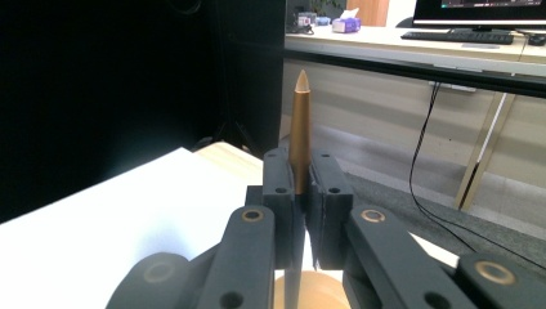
The camera is separated from the monitor near (475, 13) by 1.29 m.
The 3D distance between the surface at (392, 198) and the monitor near (475, 13) comes to 0.97 m.
From the viewpoint of this photo, the surface at (22, 192) is 0.94 m away.
The depth at the surface at (228, 48) is 1.37 m.
Of the pair the surface at (524, 140) and the surface at (381, 159), the one farther out is the surface at (381, 159).
